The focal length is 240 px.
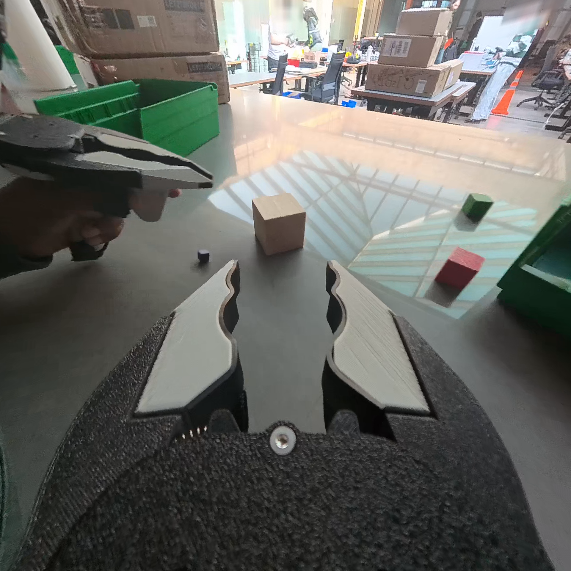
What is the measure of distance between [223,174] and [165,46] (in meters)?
0.585

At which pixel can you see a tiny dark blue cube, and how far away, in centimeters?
[203,255], 27.9 centimeters

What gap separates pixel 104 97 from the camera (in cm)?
51.8

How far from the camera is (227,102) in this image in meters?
0.877

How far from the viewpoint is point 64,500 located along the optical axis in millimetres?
46

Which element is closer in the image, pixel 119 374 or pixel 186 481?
pixel 186 481

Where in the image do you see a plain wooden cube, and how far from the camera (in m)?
(278, 222), 0.268 m

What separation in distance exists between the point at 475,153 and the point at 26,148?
75.7cm

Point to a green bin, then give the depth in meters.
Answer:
[537, 278], 0.201 meters

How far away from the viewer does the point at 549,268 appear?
28.3 centimetres

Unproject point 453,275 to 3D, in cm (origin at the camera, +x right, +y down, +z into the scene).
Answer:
(17.8, -1.1, 25.4)

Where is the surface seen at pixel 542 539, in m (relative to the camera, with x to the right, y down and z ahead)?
(0.142, 0.141, 0.133)

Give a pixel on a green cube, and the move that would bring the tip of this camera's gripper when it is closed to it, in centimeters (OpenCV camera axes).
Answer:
(477, 206), offset (28.2, -10.2, 19.9)

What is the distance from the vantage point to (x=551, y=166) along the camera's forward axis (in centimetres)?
50.1

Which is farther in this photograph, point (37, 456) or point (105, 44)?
point (105, 44)

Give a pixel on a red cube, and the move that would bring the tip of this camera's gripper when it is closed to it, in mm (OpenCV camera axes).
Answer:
(460,267), offset (179, -4, 93)

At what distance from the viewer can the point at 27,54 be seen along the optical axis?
0.895 m

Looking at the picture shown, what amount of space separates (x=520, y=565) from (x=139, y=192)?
11.24 inches

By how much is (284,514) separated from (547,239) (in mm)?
311

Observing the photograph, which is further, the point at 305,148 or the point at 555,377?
the point at 305,148

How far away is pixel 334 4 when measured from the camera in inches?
193.07

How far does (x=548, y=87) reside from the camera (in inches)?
189.26
